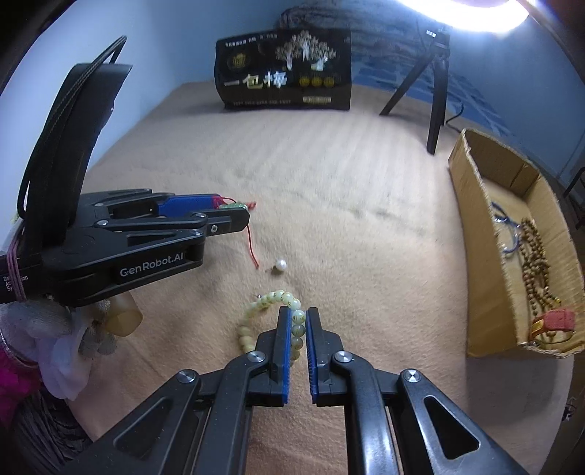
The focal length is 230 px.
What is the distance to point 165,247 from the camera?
85mm

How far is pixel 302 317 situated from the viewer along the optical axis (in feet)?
0.391

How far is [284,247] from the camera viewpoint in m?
0.195

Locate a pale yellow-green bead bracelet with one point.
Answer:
(271,301)

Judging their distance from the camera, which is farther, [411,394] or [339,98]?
[339,98]

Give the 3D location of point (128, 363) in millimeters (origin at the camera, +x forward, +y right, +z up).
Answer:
(149, -155, -102)

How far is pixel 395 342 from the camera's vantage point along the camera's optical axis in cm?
14.8

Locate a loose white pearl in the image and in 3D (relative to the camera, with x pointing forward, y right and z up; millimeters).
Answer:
[280, 264], at (181, -11, -8)

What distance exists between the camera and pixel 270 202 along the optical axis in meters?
0.222

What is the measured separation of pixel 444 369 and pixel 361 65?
0.867 m

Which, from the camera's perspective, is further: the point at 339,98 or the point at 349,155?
the point at 339,98

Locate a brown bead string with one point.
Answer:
(536,256)

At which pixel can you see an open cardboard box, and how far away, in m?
[475, 227], 0.154 m

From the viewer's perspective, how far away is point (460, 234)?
0.188 meters

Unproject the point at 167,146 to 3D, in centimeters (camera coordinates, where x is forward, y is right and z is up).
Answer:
(31.1, -21.9, 18.6)

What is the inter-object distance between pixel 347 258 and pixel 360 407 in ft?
0.470

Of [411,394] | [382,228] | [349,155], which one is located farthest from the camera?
[349,155]

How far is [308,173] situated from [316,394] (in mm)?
225

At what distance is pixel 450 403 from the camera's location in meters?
0.044

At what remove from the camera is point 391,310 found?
0.160 m

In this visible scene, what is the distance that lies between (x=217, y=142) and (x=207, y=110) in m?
0.161
